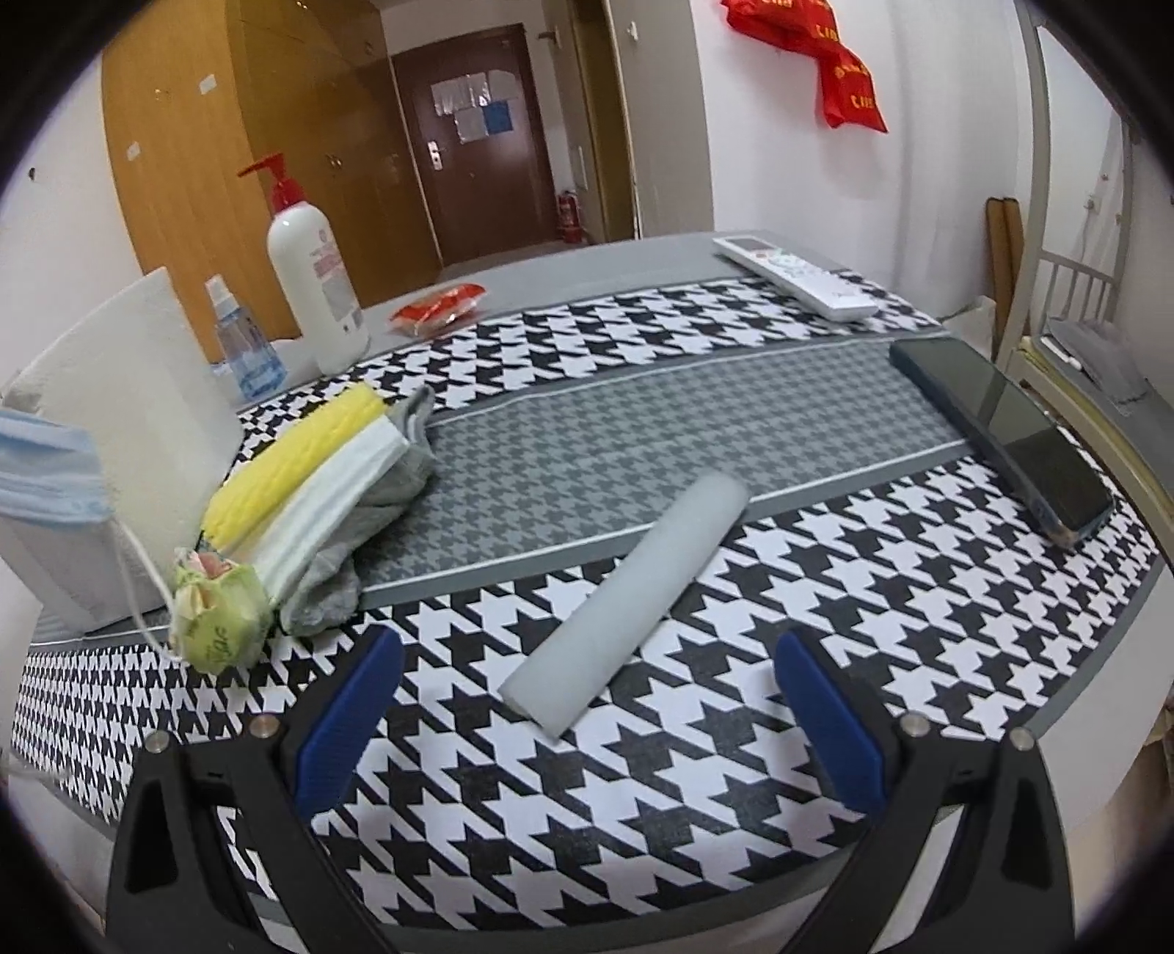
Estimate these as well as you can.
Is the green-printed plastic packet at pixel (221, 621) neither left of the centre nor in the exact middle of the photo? no
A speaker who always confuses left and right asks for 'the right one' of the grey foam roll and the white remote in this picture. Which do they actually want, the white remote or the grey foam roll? the grey foam roll
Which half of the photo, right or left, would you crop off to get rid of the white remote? right
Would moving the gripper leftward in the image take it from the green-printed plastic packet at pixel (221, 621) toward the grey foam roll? no
